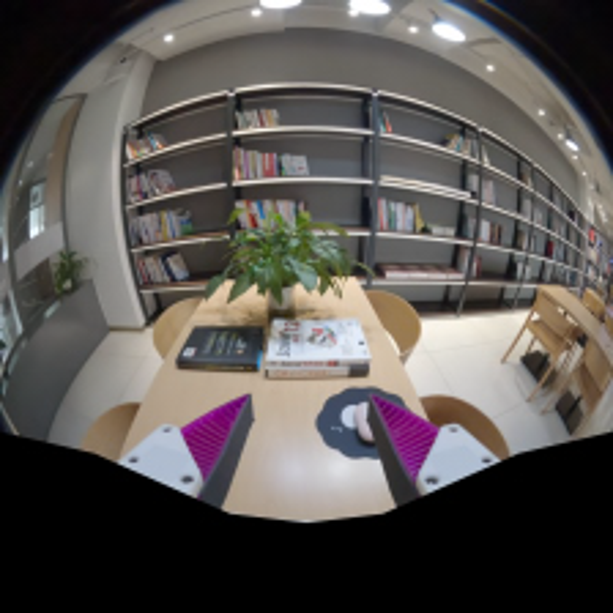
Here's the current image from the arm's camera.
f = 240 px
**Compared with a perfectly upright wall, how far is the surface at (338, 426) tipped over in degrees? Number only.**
89

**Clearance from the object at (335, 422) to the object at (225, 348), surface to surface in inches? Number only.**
8.1

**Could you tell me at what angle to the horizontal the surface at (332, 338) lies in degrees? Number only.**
2

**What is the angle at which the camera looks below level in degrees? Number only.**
29

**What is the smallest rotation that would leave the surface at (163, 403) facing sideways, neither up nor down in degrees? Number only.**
90

